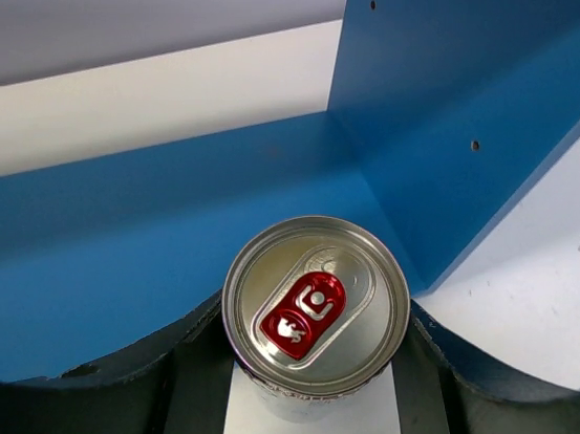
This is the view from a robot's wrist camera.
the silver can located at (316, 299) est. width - 51 mm
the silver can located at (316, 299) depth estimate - 111 mm
